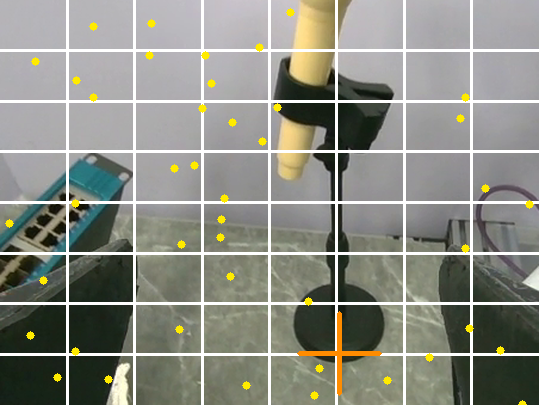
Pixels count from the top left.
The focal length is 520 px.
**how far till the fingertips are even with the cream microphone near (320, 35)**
252 mm

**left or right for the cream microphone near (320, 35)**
right

